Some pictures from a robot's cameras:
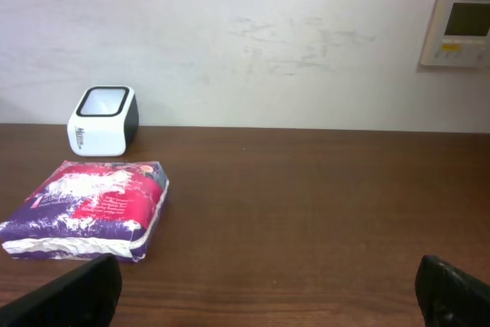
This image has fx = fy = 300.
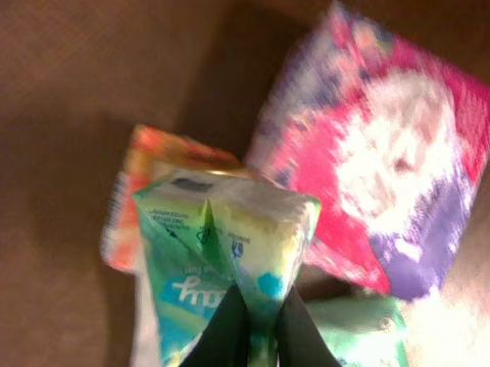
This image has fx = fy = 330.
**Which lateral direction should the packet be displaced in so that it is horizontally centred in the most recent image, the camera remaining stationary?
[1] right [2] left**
[2] left

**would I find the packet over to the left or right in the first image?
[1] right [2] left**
[2] left

